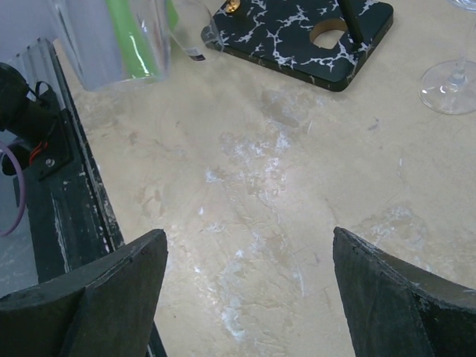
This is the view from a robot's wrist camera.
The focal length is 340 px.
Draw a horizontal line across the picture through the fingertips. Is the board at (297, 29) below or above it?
Above.
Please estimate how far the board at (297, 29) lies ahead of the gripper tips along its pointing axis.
39.2 cm.
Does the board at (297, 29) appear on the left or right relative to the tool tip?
Right.
